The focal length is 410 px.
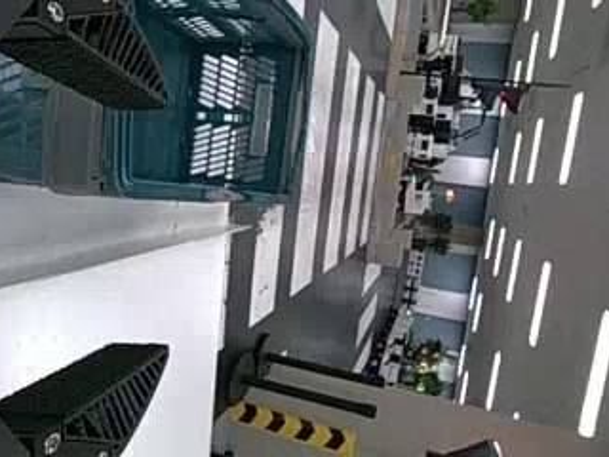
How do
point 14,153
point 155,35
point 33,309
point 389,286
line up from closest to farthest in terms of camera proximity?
point 14,153 < point 33,309 < point 155,35 < point 389,286

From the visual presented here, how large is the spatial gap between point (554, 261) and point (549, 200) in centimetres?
125.3

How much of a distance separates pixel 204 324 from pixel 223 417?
2.138 meters

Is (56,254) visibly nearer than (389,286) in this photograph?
Yes

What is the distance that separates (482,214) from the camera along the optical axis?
14124 millimetres

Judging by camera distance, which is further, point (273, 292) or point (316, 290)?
point (316, 290)

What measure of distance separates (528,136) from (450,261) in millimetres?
6674

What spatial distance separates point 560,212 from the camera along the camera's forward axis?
220.85 inches

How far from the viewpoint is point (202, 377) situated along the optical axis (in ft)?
2.270

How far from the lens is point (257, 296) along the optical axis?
9.092 ft

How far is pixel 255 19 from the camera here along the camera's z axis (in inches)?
17.19

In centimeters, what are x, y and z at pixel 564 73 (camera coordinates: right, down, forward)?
(426.8, -255.1, 651.0)

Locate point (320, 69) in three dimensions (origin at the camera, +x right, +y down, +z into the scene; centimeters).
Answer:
(13.2, -125.4, 323.8)

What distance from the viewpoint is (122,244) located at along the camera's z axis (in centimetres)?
46.2

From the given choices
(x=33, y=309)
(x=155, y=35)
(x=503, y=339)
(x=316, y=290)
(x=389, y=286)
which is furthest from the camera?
(x=389, y=286)

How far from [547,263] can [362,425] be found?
470.2 centimetres

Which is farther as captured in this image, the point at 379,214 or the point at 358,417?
the point at 379,214

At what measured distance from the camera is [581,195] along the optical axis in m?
4.850

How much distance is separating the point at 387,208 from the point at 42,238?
6948mm

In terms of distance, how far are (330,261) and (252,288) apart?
1.914m

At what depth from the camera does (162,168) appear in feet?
1.665

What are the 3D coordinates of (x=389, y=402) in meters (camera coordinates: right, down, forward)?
(0.595, 1.218, 2.853)

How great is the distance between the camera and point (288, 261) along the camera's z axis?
3.226m
